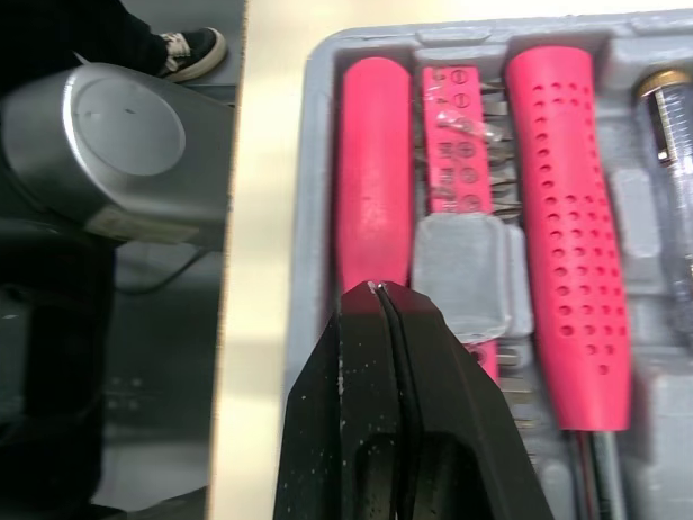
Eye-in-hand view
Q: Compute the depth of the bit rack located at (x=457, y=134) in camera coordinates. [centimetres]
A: 11.8 centimetres, roughly.
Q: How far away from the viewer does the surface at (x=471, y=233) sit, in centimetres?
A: It's 11.0 centimetres away.
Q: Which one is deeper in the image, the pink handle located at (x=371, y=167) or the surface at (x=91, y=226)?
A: The surface at (x=91, y=226), I'd say.
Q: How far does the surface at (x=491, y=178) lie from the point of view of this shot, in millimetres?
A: Roughly 117 millimetres.
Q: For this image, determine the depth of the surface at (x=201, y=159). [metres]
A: It's about 0.241 metres away.
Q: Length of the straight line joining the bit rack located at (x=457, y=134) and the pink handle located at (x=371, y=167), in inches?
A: Roughly 1.0 inches.
